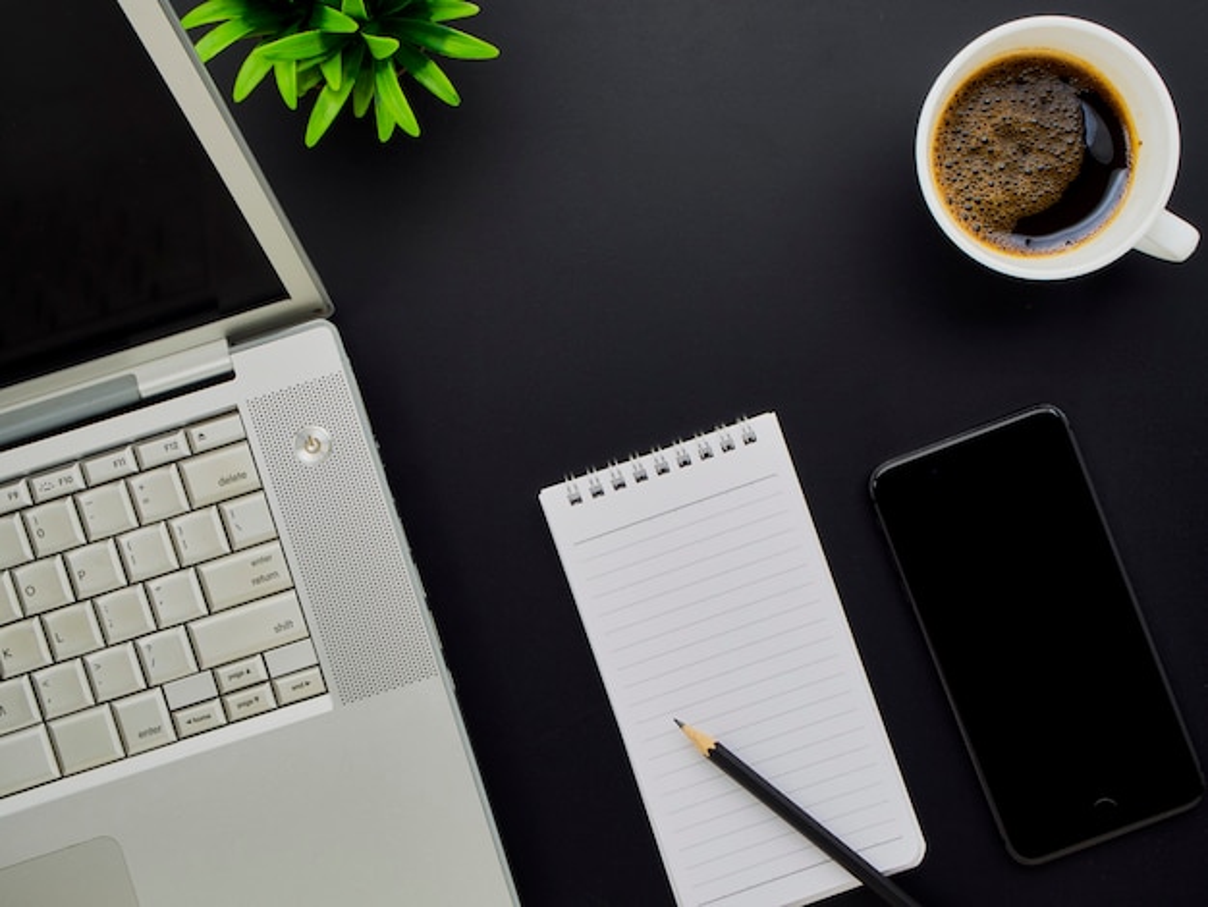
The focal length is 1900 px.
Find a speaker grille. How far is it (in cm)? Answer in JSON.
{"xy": [344, 541], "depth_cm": 65.6}
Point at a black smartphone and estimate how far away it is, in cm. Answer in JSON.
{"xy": [1037, 633], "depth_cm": 69.2}
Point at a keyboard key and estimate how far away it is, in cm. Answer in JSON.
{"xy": [247, 630], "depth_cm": 64.8}
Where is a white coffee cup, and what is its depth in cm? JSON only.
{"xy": [1145, 151], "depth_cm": 65.1}
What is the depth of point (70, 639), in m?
0.649
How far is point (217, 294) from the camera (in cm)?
64.2
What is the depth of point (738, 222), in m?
0.698
